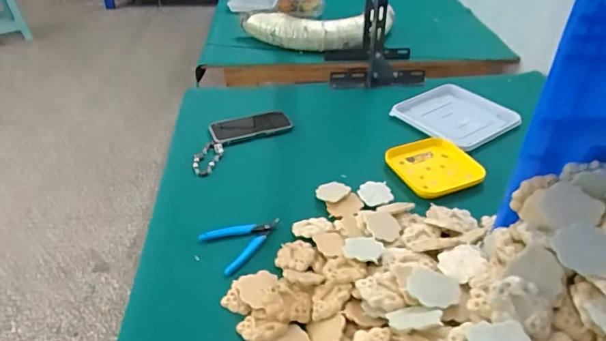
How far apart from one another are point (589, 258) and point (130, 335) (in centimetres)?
56.2

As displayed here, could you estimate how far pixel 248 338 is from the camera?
0.574 m

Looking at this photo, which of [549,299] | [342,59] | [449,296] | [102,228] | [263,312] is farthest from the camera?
[102,228]

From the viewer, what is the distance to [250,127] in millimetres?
981

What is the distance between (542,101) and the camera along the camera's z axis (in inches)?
20.64

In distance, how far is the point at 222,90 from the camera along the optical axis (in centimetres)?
111.3

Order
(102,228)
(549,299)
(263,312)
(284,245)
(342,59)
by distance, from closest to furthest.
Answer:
(549,299), (263,312), (284,245), (342,59), (102,228)

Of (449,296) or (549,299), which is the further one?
(449,296)

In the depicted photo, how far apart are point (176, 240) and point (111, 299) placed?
94.8 centimetres

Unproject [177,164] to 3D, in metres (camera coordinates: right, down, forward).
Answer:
(-0.246, -0.013, 0.900)

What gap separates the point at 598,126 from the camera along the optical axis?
525mm

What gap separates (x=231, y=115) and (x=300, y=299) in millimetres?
523

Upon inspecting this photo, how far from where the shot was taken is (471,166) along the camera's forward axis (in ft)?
2.776

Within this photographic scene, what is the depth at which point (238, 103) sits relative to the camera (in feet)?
3.458

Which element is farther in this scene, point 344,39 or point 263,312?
point 344,39

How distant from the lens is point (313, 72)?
1288mm

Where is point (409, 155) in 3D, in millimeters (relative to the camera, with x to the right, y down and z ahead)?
(204, -30, 885)

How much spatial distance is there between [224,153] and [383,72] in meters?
0.479

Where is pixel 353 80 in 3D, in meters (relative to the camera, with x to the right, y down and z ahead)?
(0.127, -0.228, 1.162)

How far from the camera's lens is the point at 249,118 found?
1003 mm

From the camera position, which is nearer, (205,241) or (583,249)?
(583,249)

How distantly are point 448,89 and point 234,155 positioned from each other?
1.748 feet

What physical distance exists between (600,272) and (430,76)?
78.7 cm
